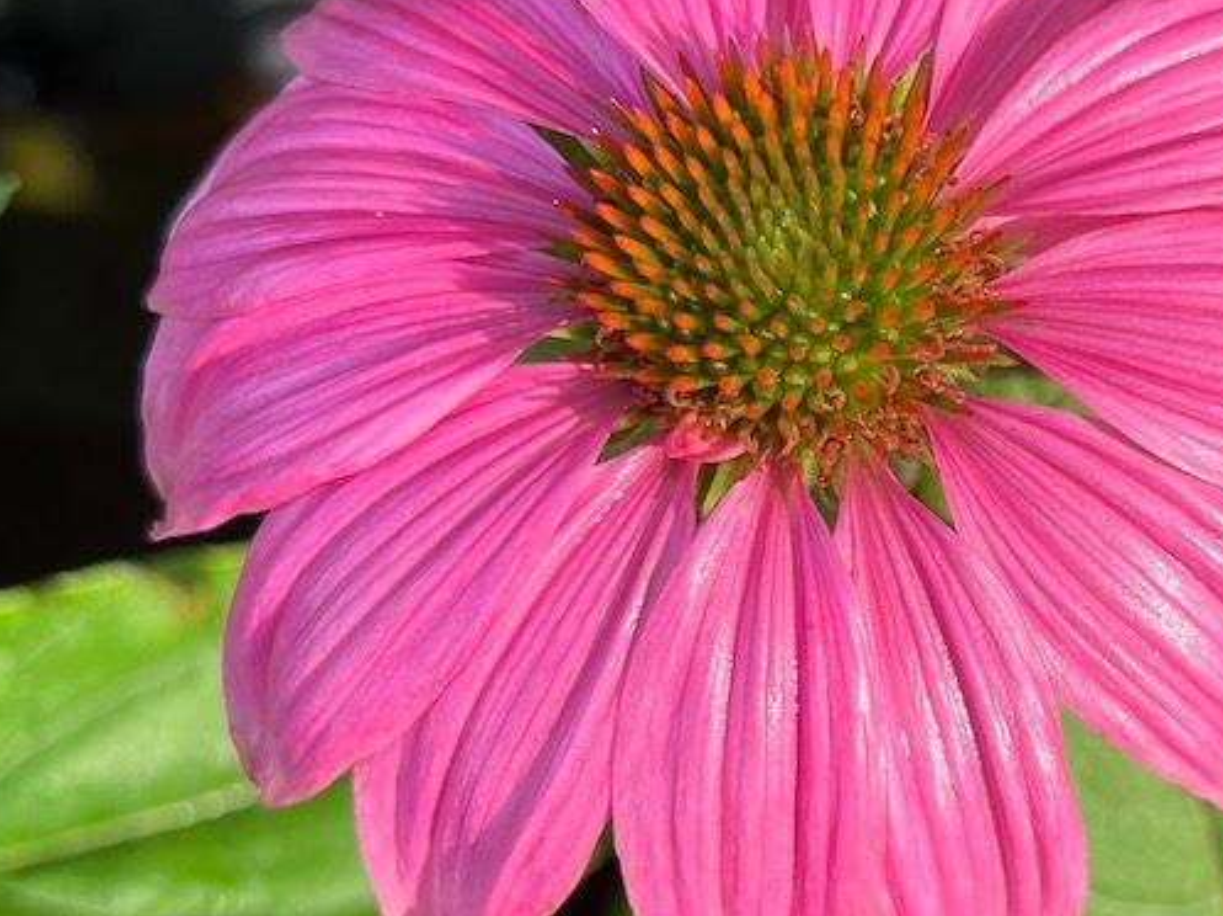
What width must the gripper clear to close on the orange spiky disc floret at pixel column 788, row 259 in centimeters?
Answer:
3.2 cm.
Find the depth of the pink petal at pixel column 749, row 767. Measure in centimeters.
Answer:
20.2 cm.
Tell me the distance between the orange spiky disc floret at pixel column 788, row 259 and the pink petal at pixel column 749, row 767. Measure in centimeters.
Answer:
4.5 cm.
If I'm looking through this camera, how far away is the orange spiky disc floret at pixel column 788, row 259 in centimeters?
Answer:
22.9 cm.
